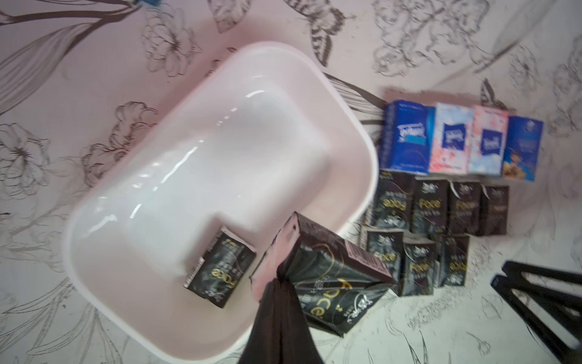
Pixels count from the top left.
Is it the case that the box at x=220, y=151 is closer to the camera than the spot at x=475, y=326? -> Yes
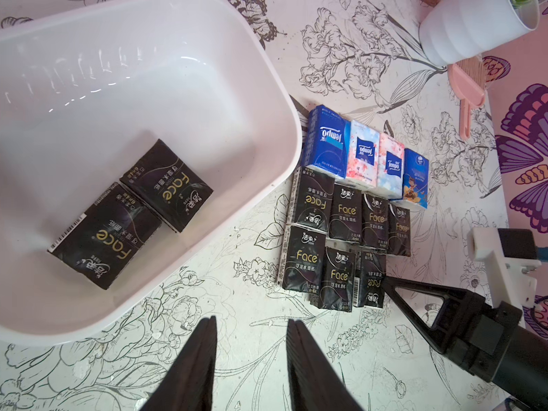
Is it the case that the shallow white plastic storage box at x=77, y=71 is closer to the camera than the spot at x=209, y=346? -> No
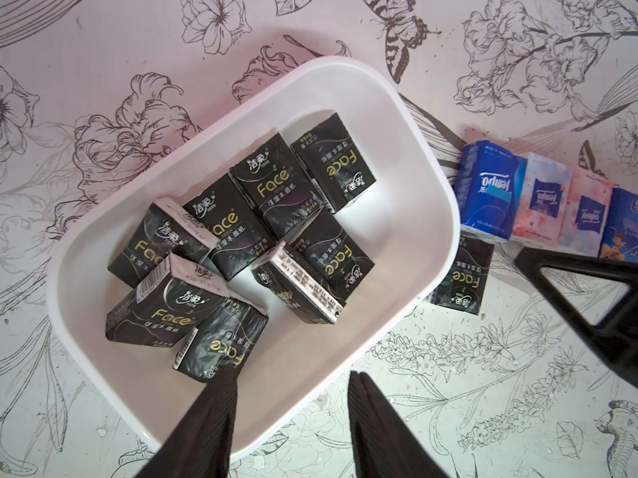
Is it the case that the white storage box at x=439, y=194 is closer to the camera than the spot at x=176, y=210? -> No
